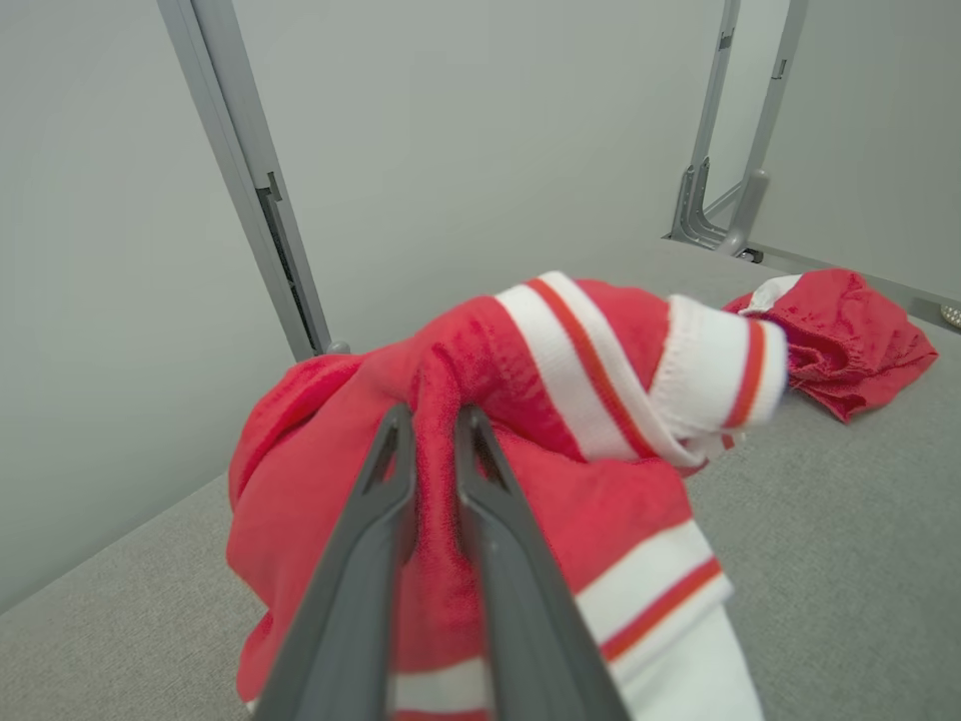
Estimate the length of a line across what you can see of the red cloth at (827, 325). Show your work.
Physical size: about 13.8 cm
Edge pixels: (785, 277), (892, 398)
Size in pixels = sqrt((892 - 785)^2 + (398 - 277)^2) = 162 px
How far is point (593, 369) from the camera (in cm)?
9.7
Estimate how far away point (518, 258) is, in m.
0.931
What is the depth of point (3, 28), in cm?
36.3
